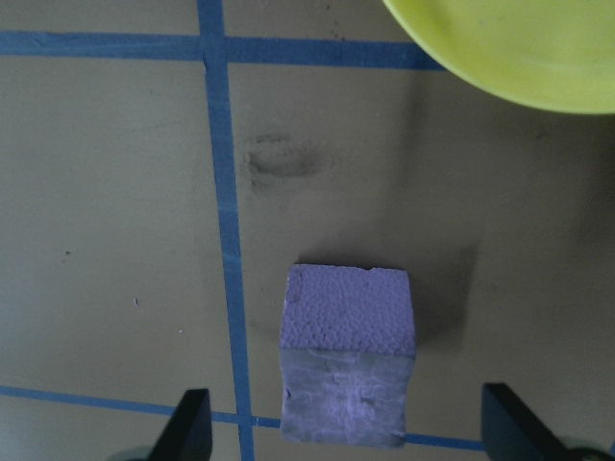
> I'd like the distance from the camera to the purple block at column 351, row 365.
about 18.0 centimeters
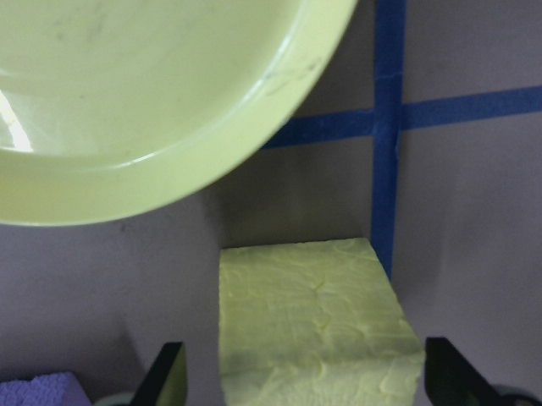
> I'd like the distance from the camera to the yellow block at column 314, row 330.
about 12.3 centimeters
